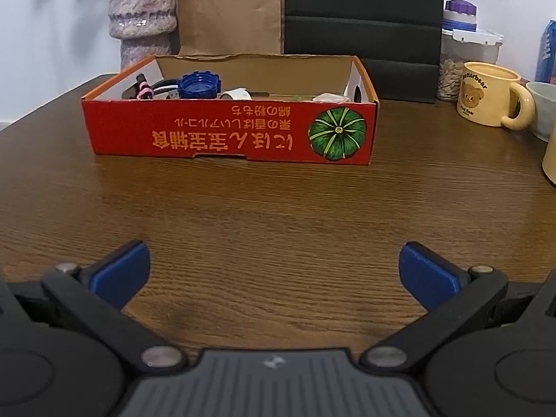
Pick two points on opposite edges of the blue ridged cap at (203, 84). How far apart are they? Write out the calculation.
True size ≈ 5.3 cm
Endpoints: (177, 84), (221, 84)
Size in pixels = 221 − 177 = 44 px
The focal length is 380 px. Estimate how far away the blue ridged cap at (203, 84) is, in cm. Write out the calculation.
Distance = focal length × true size / size in pixels = 380 × 5.3 / 44 = 45.8 cm
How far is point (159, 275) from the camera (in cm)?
25.3
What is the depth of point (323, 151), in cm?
39.3
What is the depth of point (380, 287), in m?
0.244
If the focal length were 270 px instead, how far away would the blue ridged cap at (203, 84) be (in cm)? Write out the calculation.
Distance = focal length × true size / size in pixels = 270 × 5.3 / 44 = 32.5 cm
